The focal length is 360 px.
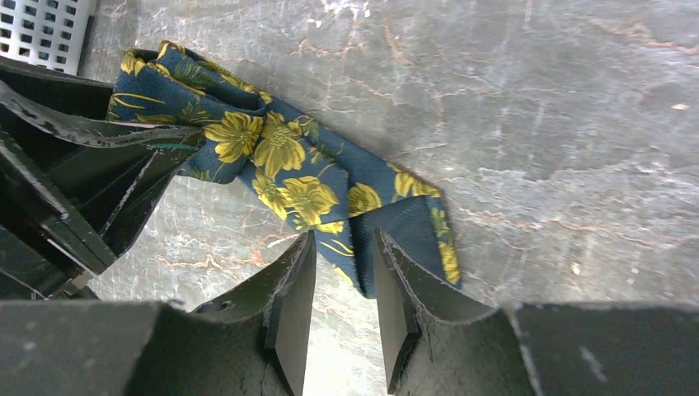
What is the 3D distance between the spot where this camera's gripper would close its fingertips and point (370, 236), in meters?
0.04

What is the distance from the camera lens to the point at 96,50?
0.31m

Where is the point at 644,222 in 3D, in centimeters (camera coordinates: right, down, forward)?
(12.1, 0.9, 14.4)

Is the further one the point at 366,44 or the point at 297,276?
the point at 366,44

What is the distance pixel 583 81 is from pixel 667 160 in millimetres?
45

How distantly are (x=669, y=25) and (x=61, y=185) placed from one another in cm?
23.9

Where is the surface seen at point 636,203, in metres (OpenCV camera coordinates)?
(0.118, 0.002, 0.144)

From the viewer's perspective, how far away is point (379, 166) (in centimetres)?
18.7

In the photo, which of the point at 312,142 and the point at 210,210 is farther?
the point at 210,210

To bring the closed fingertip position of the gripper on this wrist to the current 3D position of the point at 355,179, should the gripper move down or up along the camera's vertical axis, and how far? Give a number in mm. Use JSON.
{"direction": "up", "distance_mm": 27}

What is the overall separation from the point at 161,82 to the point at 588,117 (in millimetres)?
191

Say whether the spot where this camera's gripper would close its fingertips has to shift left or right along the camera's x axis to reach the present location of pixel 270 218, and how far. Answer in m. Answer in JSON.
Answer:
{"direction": "left", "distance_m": 0.048}

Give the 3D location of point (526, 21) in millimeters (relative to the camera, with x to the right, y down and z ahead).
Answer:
(81, -81, 160)

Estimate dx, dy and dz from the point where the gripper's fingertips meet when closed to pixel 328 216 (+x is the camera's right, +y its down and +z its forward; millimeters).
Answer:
(-9, -8, 40)

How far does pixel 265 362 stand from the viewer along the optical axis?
2.51 inches

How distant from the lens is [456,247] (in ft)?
0.58

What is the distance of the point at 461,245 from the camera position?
17.7 cm

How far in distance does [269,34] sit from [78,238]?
0.525 feet

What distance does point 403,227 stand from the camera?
0.599ft

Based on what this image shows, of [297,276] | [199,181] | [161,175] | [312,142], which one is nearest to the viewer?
[297,276]

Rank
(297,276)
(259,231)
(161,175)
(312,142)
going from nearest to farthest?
(297,276)
(161,175)
(312,142)
(259,231)

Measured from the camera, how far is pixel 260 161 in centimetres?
21.7

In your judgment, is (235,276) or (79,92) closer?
(79,92)

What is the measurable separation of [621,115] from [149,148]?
0.20 metres

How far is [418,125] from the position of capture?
18.5cm

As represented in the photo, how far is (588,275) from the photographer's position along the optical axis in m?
0.15

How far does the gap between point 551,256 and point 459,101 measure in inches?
3.29
